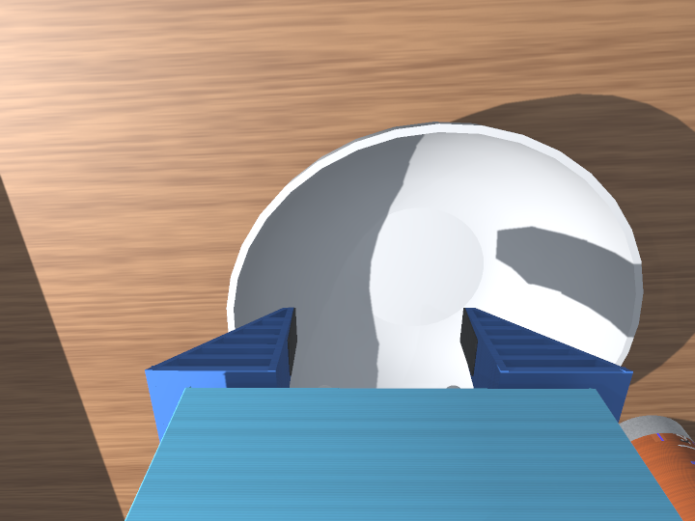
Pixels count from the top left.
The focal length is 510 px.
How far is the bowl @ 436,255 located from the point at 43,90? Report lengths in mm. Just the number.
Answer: 205
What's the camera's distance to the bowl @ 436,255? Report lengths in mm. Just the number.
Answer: 269
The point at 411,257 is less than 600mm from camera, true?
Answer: Yes.
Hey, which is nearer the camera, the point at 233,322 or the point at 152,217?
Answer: point at 233,322
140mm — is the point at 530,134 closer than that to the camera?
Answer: No.
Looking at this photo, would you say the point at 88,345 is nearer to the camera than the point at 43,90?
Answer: No.
